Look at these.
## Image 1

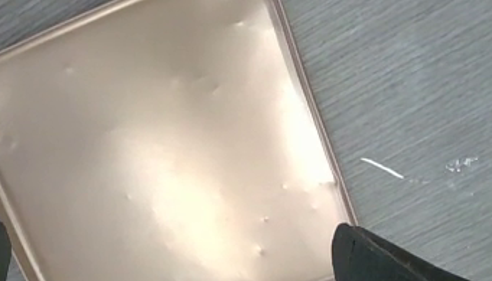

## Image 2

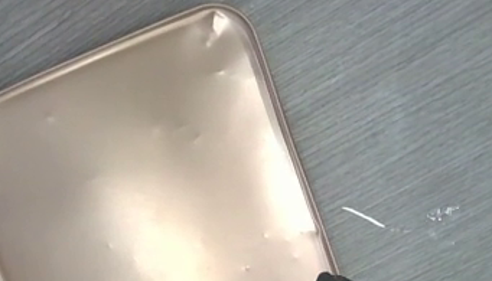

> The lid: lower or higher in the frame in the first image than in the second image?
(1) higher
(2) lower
1
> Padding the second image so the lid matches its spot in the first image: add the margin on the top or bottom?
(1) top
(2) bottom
2
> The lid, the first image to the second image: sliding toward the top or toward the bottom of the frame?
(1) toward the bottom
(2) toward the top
1
